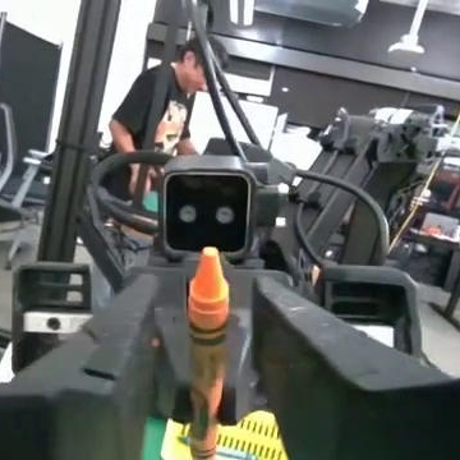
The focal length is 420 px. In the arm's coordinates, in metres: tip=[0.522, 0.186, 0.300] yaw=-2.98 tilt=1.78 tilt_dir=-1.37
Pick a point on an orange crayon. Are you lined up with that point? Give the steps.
Orange crayon: pixel (207, 311)
Where the gripper would land if lowered vertically: (189, 391)
Gap right in the picture ≈ -0.003 m
Gap up in the picture ≈ -0.016 m (measured parallel to the ground, though from here the point appears above the landing spot)
Picture right, in the arm's axes = (cos(yaw), sin(yaw)) = (cos(-2.98), sin(-2.98)) = (-0.987, -0.161)
Picture up, in the arm's axes = (-sin(yaw), cos(yaw)) = (0.161, -0.987)
Move = gap right × picture right + gap up × picture up = -0.003 × (-0.987, -0.161) + (-0.016) × (0.161, -0.987) = (0.000, 0.016) m
Target = tip + move = (0.522, 0.186) + (0.000, 0.016) = (0.522, 0.202) m
Length of the move = √(0.000² + 0.016²) = 0.016 m
Lined up (within 0.02 m)? 0.016 < 0.02, so yes
